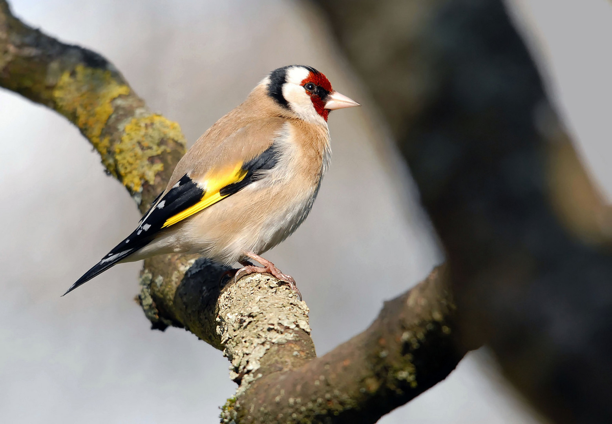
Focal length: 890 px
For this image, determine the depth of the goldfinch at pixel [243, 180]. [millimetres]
301

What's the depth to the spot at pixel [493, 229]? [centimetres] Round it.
14

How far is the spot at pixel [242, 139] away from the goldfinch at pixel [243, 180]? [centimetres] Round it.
2

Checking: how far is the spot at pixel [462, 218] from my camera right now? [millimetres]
142

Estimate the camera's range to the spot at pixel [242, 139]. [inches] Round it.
12

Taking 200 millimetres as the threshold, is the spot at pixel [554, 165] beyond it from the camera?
No

